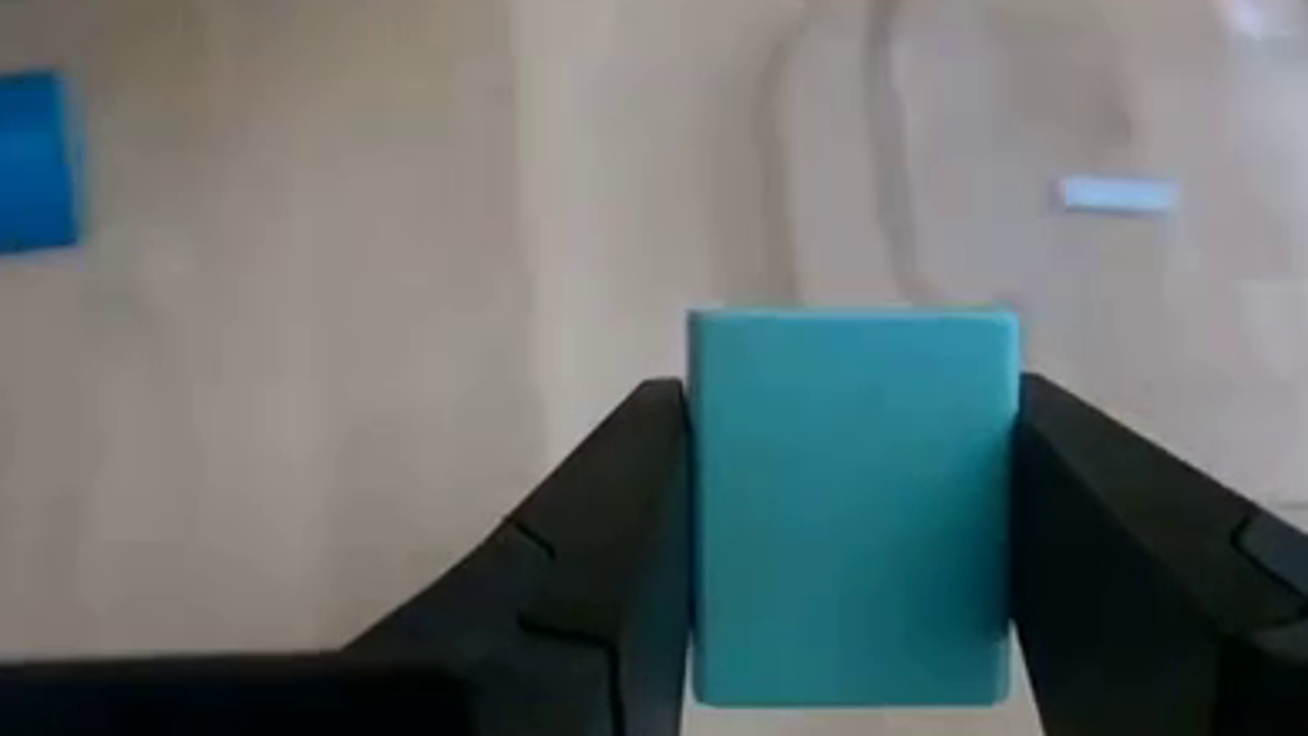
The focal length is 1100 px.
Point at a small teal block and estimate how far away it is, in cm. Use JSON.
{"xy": [852, 401], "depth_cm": 9.3}
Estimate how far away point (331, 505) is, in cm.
22.9
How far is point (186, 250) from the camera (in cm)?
23.3
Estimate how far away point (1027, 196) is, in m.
0.313
